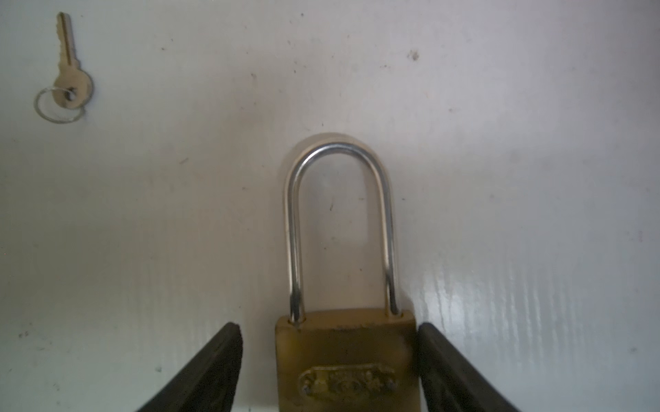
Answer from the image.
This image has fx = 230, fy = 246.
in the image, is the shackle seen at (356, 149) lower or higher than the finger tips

higher

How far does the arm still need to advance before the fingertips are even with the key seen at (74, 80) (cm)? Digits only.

6.2

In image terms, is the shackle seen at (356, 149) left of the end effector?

nope

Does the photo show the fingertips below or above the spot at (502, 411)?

above

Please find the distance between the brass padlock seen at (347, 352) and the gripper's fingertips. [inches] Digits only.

0.4

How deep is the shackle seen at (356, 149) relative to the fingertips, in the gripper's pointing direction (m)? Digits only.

0.040

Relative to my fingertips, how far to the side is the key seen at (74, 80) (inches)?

left by 4.7

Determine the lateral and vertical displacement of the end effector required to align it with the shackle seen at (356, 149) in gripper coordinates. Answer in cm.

right by 1.3 and up by 6.3

